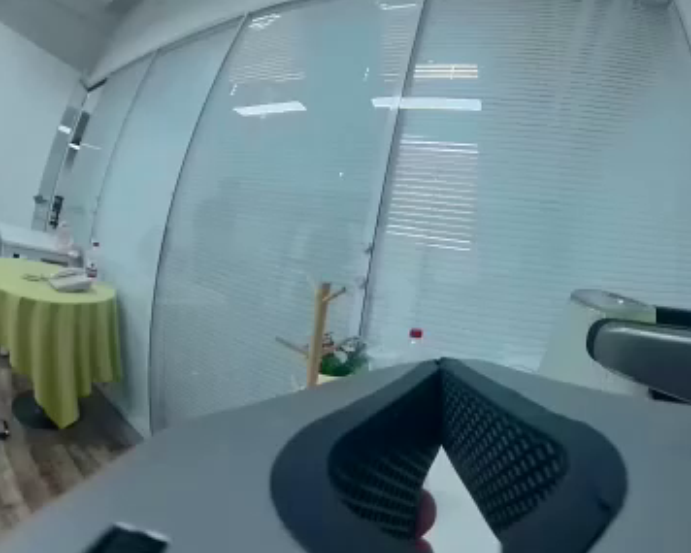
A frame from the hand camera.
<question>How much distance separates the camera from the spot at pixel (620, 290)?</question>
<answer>roughly 554 millimeters</answer>
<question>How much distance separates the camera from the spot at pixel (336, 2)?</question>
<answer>roughly 1014 millimeters</answer>
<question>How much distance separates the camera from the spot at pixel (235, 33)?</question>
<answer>roughly 1301 millimeters</answer>
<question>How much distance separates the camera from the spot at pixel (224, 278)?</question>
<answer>roughly 1188 millimeters</answer>
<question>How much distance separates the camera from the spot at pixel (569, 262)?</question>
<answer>roughly 622 millimeters</answer>
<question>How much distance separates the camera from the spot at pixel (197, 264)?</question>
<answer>roughly 1274 millimeters</answer>
